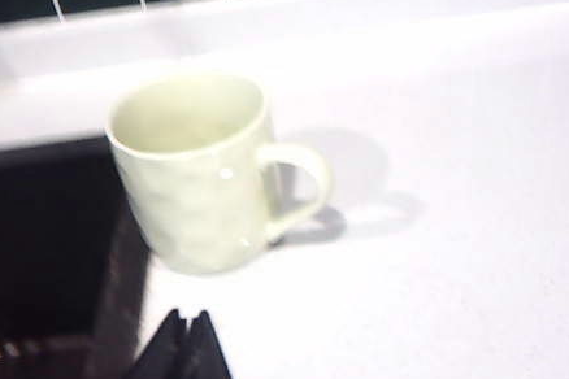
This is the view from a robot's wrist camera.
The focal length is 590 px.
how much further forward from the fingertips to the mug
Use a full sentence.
The remaining forward travel before the fingers are even with the mug is 16.5cm.

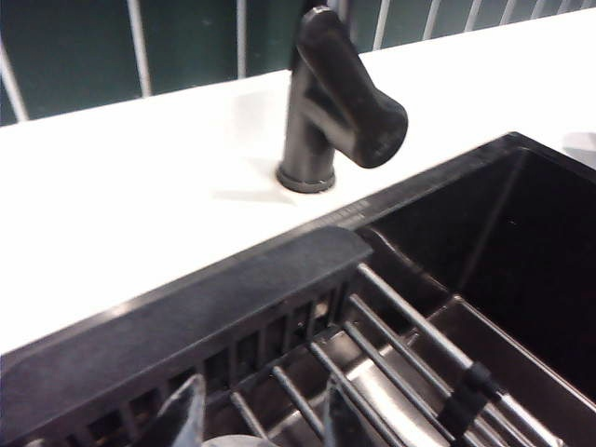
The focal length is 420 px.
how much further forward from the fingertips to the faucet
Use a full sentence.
The remaining forward travel before the fingers are even with the faucet is 20.5cm.

